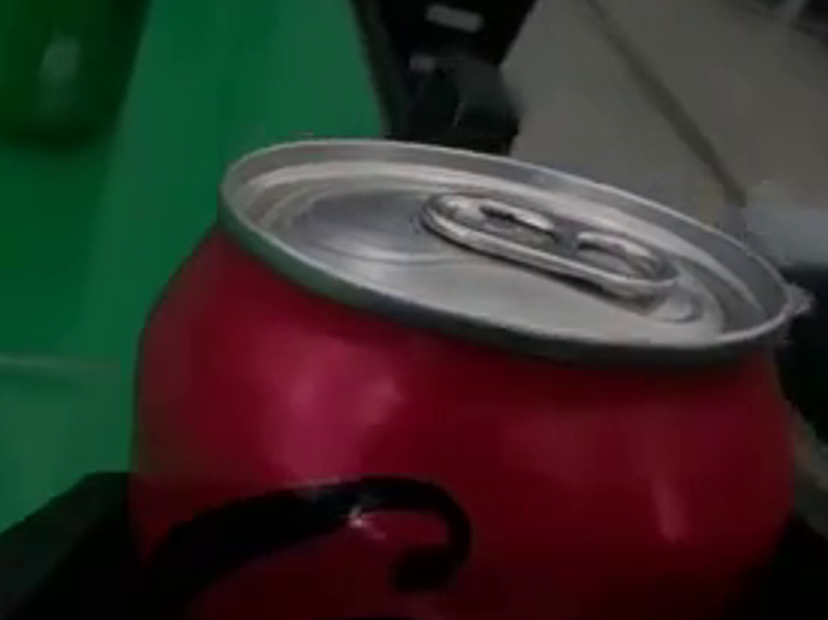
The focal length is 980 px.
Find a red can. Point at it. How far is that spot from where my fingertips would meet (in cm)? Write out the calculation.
Where the fingertips would meet: at (410, 520), depth ≈ 11.0 cm
Red can: at (465, 522), depth ≈ 7.6 cm
Ahead = object depth - fingertip depth = 7.6 - 11.0 = -3.4 cm
Right of the fingertips ≈ 0.1 cm
Down from the fingertips ≈ -0.6 cm
Total distance = √(ahead² + right² + down²) = √((-3.4)² + 0.1² + (-0.6)²) = 3.5 cm
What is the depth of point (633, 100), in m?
2.715
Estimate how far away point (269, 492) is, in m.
0.079
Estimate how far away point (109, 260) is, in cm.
30.0
